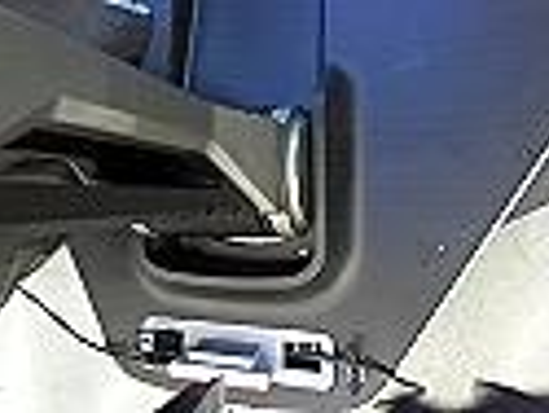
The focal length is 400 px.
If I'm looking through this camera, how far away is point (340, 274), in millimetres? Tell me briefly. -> The range from the camera to point (340, 274) is 365 mm.
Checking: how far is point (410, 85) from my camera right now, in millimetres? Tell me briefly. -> From the lens, point (410, 85) is about 364 mm away.
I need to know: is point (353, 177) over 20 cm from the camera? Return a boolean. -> true
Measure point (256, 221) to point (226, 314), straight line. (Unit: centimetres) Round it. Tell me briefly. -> Point (256, 221) and point (226, 314) are 13 cm apart.
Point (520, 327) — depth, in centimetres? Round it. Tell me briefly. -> In camera coordinates, point (520, 327) has a depth of 60 cm.
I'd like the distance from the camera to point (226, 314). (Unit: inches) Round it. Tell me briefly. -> From where the picture was taken, point (226, 314) is about 16 in away.
